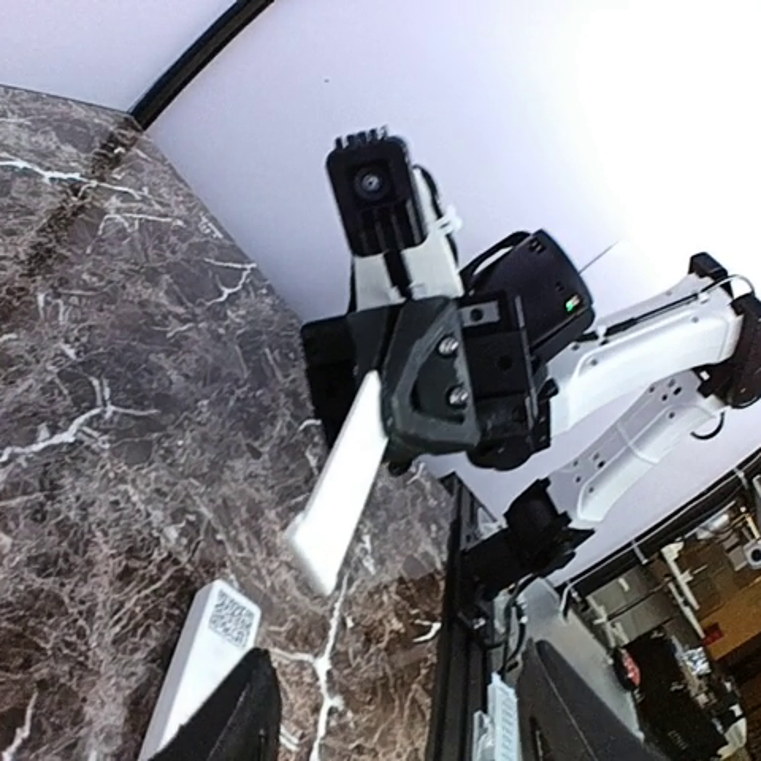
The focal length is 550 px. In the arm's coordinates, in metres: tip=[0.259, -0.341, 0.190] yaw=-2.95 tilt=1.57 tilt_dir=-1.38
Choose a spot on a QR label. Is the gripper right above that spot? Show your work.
QR label: pixel (230, 622)
Where the gripper would land: below the image
Error right in the image ~ 0.046 m
Error up in the image ~ 0.127 m
Image right, in the arm's axes = (cos(yaw), sin(yaw)) = (cos(-2.95), sin(-2.95)) = (-0.982, -0.190)
Image up, in the arm's axes = (-sin(yaw), cos(yaw)) = (0.190, -0.982)
Move = error right * image right + error up * image up = 0.046 * (-0.982, -0.190) + 0.127 * (0.190, -0.982) = (-0.021, -0.133) m
Goal = tip + move = (0.259, -0.341) + (-0.021, -0.133) = (0.238, -0.474) m
Distance to move = sqrt((-0.021)**2 + (-0.133)**2) = 0.135 m
Lined up (within 0.02 m)? 0.135 >= 0.02, so no
